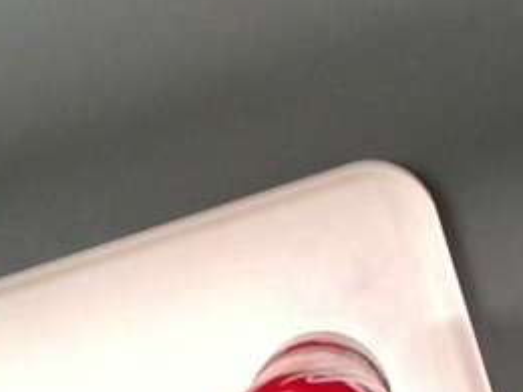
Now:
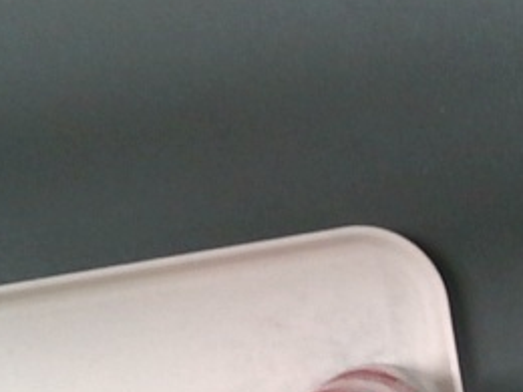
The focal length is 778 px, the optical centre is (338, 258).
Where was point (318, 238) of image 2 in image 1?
[330, 179]
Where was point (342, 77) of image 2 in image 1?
[332, 49]
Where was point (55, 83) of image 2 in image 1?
[107, 88]
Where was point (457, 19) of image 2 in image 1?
out of view
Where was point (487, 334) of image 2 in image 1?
[473, 236]
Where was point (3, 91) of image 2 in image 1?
[67, 100]
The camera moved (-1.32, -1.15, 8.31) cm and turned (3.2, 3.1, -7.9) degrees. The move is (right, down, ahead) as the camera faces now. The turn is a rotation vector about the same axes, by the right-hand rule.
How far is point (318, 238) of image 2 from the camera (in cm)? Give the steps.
In image 1: (330, 179)
Lens distortion: small
Without the rotation = (330, 179) rotated by (-3.2, -3.1, 7.9) degrees = (296, 219)
Shift in x = 296 - 318 = -22 px
Pixels from centre = 296 - 338 = -42 px
Depth = (focal length × move right - pixels from centre × move ahead) / shift = (778 × (-1.32) - (-42) × 8.31) / (-22) = (-1026.96 - (-349.02)) / (-22) = -677.94 / (-22) = 30.8 cm
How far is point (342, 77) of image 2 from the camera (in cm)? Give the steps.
In image 1: (332, 49)
Lens distortion: small
Without the rotation = (332, 49) rotated by (-3.2, -3.1, 7.9) degrees = (316, 93)
Shift in x = 316 - 342 = -26 px
Pixels from centre = 316 - 338 = -22 px
Depth = (focal length × move right - pixels from centre × move ahead) / shift = (778 × (-1.32) - (-22) × 8.31) / (-26) = (-1026.96 - (-182.82)) / (-26) = -844.14 / (-26) = 32.5 cm
